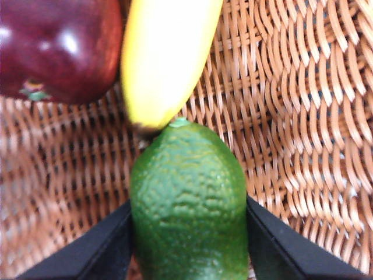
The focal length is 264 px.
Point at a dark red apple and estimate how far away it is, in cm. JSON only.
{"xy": [59, 47], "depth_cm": 9.5}
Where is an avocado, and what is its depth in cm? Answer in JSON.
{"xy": [190, 204], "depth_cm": 8.7}
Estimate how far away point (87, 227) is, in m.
0.154
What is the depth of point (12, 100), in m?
0.145
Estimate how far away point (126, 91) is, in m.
0.116
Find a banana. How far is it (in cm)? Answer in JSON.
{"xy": [160, 59], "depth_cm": 11.2}
